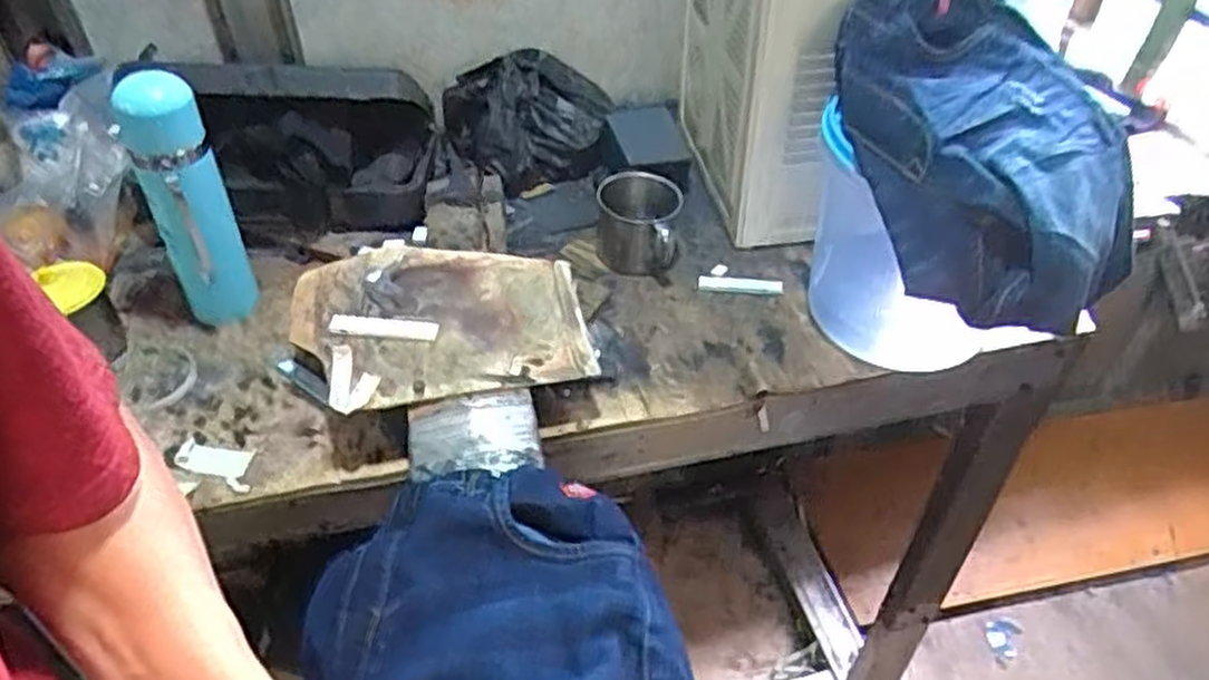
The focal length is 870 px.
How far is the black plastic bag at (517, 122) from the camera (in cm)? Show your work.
Opposite edges: (442, 107), (613, 107)
Actual size ≈ 19.1 cm
Size in pixels = 613 - 442 = 171 px
Depth = focal length · actual size / size in pixels = 870 · 19.1 / 171 = 97.2 cm
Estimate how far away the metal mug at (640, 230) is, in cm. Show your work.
Opposite edges: (639, 171), (639, 276)
Actual size ≈ 10.4 cm
Size in pixels = 276 - 171 = 105 px
Depth = focal length · actual size / size in pixels = 870 · 10.4 / 105 = 86.2 cm
